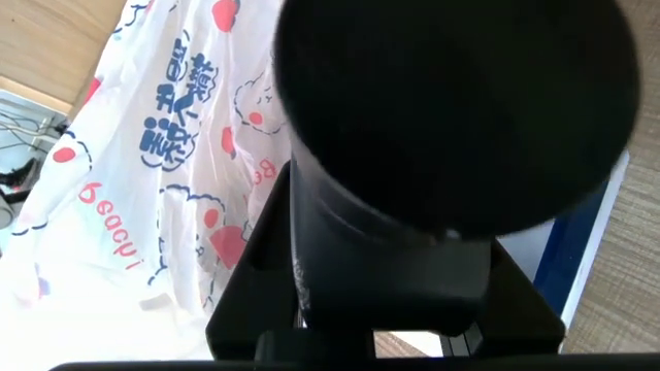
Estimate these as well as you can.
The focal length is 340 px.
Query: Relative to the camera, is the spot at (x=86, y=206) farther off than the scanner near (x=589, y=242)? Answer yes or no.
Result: yes
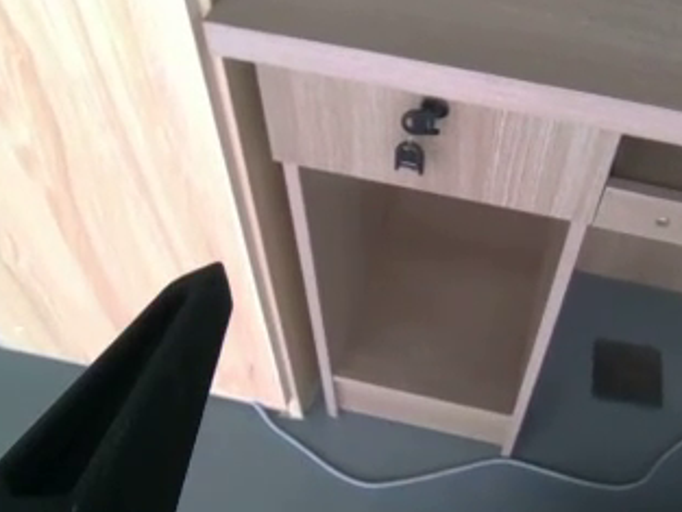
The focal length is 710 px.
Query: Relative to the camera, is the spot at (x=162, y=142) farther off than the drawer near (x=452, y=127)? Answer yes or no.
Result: yes
